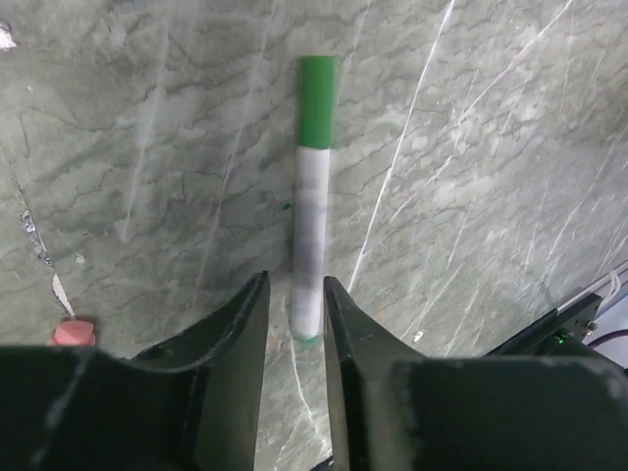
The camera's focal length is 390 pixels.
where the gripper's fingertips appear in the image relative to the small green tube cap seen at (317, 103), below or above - below
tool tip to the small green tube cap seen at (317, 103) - 6.7 cm
